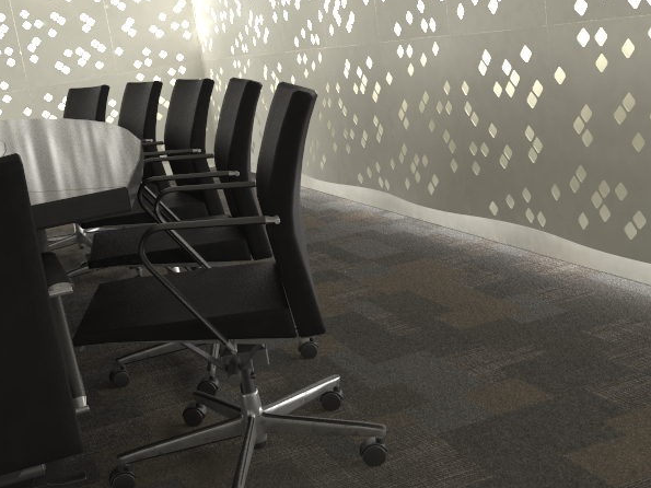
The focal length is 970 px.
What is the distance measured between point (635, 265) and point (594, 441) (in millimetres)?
1085

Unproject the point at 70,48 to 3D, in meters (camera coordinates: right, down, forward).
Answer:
(-1.69, -1.29, 6.39)

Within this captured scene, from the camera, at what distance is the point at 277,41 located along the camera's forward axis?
5.15 meters

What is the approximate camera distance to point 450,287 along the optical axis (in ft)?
10.1

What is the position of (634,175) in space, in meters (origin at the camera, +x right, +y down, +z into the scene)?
(0.83, -0.18, 2.66)

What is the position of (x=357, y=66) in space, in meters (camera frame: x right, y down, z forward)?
(0.14, -0.77, 4.22)

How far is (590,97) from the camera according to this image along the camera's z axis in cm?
279

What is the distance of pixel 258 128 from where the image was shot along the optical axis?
19.1 feet

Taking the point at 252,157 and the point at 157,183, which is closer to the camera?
the point at 157,183

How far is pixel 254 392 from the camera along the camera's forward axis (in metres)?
2.00

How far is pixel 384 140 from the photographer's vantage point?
4164mm

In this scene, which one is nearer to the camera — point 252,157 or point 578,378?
point 578,378

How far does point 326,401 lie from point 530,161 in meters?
1.29

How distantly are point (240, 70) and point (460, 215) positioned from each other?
8.53 feet

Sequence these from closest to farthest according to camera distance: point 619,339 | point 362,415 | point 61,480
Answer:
1. point 61,480
2. point 362,415
3. point 619,339

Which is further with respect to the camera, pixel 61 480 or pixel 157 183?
pixel 157 183

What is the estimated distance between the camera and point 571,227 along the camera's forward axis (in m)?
2.99

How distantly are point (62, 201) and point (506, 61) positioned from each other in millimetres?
2094

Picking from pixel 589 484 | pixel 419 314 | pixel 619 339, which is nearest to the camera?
pixel 589 484

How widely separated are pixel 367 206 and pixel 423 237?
86 cm

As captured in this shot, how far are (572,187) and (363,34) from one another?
1.38 m

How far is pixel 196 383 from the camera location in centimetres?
254

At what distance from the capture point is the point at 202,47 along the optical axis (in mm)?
6867
